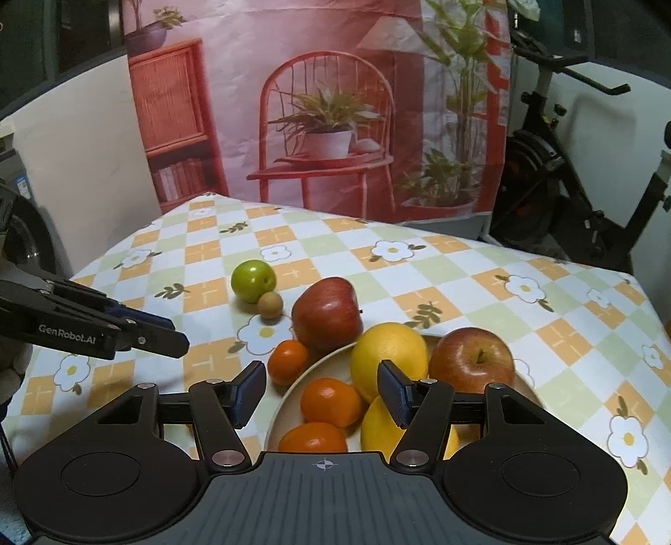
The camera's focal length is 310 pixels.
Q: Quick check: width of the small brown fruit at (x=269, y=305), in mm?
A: 26 millimetres
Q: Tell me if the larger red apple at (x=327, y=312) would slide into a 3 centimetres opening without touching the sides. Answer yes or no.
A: no
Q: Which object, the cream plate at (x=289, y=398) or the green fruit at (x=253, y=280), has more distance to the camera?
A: the green fruit
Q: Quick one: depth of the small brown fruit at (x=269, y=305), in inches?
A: 11.8 inches
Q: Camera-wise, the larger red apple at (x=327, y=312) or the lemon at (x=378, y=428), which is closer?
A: the lemon
